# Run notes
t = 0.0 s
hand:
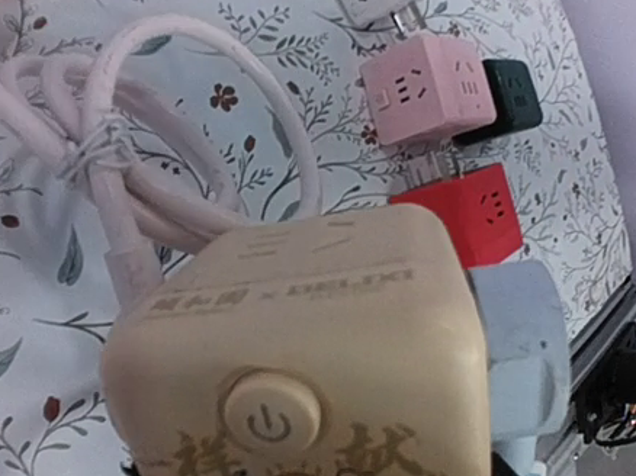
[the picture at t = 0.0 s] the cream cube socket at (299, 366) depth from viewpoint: 6.2 centimeters
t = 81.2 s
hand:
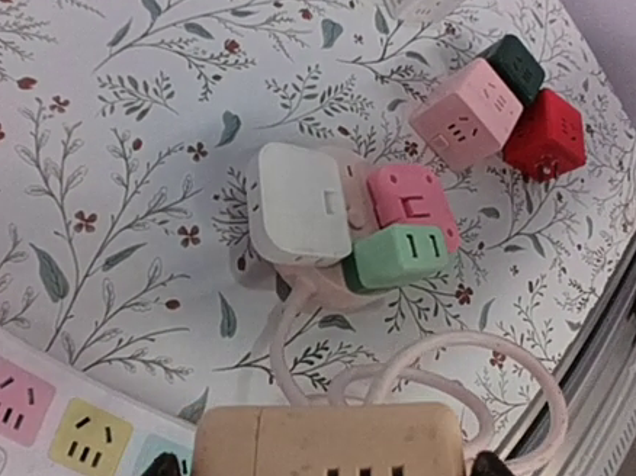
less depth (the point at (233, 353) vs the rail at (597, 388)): The point at (233, 353)
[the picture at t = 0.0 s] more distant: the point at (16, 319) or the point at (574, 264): The point at (574, 264)
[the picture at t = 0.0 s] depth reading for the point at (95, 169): 10.6 centimeters
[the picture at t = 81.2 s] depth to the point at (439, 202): 31.5 centimeters
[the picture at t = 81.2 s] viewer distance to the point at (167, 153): 29.2 centimeters
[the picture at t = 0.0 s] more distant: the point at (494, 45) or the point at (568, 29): The point at (568, 29)
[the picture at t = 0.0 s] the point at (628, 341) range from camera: 54.7 centimeters
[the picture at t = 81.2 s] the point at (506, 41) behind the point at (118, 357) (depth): 15.1 centimeters
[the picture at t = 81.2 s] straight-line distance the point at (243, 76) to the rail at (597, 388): 44.4 centimeters
